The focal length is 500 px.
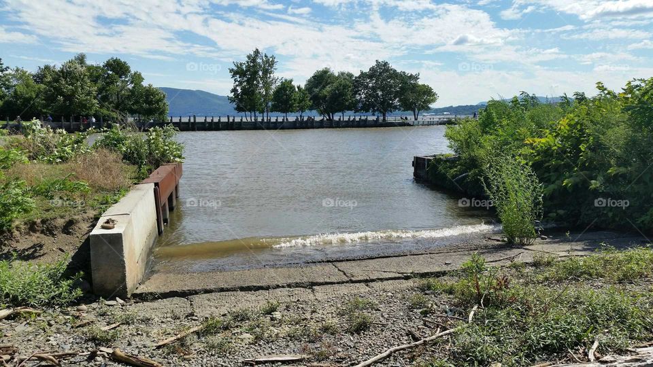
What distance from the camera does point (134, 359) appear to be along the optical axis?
4.32 meters

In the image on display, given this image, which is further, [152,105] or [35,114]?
[152,105]

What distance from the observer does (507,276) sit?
6.16 metres

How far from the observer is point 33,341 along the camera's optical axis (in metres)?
4.70

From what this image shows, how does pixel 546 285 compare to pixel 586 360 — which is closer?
pixel 586 360

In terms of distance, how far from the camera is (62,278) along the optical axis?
620 centimetres

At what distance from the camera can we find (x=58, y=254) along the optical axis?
7648mm

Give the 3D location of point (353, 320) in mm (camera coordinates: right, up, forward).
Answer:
(277, -1413, 5137)

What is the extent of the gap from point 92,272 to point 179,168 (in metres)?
10.4

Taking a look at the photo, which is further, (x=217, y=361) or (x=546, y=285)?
(x=546, y=285)

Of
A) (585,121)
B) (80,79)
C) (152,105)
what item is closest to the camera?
(585,121)

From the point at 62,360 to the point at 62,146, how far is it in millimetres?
11166

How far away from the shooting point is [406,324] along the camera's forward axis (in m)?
5.09

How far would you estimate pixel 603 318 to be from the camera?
4.68 meters

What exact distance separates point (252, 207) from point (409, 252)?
691 centimetres

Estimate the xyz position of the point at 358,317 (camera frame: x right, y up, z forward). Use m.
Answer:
(0.33, -1.40, 5.21)

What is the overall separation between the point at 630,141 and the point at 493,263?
5.24 m

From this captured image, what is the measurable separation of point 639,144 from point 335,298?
792 centimetres

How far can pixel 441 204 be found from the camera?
16.2 m

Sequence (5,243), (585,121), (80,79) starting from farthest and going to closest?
1. (80,79)
2. (585,121)
3. (5,243)

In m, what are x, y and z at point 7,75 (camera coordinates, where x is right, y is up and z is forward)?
(-47.68, 16.23, 74.56)

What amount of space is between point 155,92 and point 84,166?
7287cm

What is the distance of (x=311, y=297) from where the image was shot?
638 centimetres
